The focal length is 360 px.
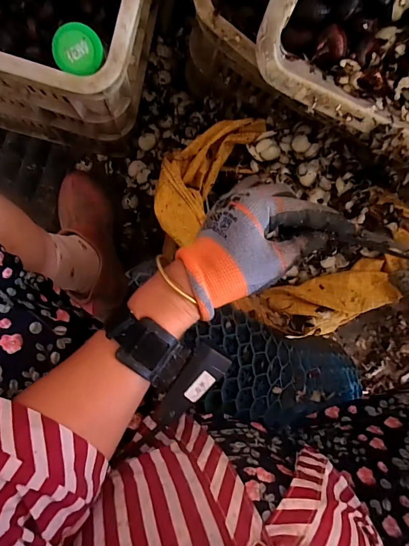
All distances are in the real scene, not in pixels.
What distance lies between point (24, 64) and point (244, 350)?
358 millimetres

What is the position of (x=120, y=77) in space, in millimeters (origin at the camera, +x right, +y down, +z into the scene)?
(-86, -200, 371)

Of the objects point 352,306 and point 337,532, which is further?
point 352,306

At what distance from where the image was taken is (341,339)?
2.312ft

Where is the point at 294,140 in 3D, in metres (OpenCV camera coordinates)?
(0.116, -0.172, 0.469)

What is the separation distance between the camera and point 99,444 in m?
0.241

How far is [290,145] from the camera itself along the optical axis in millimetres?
471

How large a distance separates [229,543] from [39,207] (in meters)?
0.582

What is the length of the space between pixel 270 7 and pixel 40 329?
312mm

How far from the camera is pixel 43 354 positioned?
26.3 centimetres

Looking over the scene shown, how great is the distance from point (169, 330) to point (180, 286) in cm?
3.2

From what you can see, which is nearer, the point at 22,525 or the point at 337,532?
the point at 22,525

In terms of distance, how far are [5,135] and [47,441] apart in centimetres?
58.7

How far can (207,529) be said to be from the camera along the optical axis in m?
0.226

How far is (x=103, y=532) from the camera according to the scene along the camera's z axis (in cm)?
23.8

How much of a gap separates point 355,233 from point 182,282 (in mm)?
145

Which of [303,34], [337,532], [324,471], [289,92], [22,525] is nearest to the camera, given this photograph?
[22,525]

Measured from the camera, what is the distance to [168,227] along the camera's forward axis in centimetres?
45.4

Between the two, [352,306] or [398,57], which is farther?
[352,306]

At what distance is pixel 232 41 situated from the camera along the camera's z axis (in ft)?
1.212

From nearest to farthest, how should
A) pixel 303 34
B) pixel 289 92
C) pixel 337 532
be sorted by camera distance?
pixel 337 532
pixel 289 92
pixel 303 34

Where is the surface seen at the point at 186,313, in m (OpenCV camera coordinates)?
(-0.013, 0.028, 0.257)

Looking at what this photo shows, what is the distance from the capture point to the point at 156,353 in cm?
24.8
